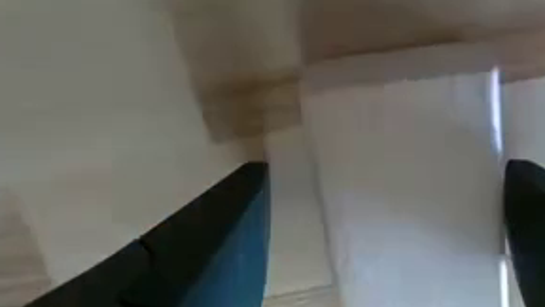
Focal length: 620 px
[request] please estimate depth for pixel x=275, y=294
[reply] 12.7 centimeters.
[request] depth from camera for pixel x=286, y=99
[reply] 10.7 centimeters.
[request] Which of pixel x=430, y=143 and pixel x=228, y=165 is at the front, depth-wise?
[reply] Pixel x=430, y=143.
